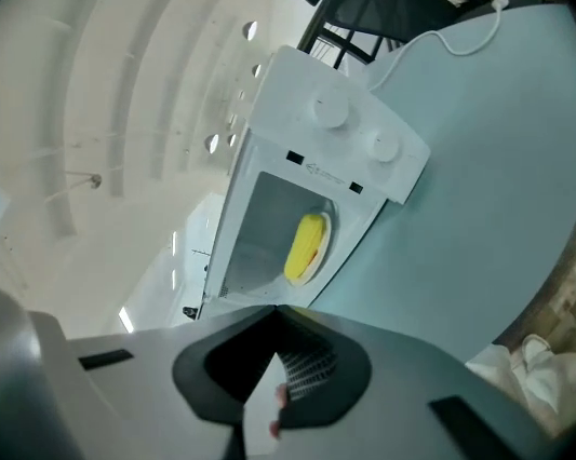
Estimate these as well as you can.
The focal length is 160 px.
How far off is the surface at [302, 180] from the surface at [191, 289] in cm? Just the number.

597.9

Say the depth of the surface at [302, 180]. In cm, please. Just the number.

22.2

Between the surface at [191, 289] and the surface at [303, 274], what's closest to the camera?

surface at [303, 274]

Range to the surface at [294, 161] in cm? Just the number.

20.5

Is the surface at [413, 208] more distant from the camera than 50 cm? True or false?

false

